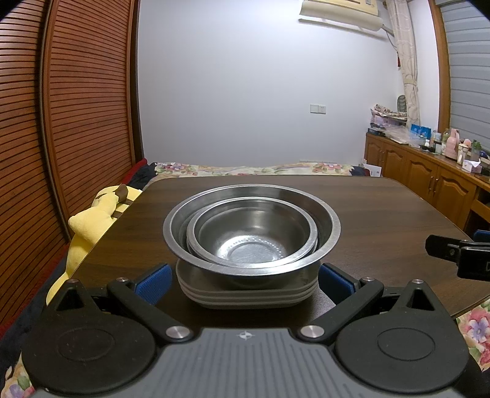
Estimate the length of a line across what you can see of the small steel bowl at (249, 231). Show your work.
Real size ≈ 12.6 cm
Edge pixels: (186, 232), (317, 232)
Size in pixels = 317 − 186 = 131 px
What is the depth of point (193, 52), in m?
1.776
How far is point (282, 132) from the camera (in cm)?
218.1
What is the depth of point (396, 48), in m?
1.641
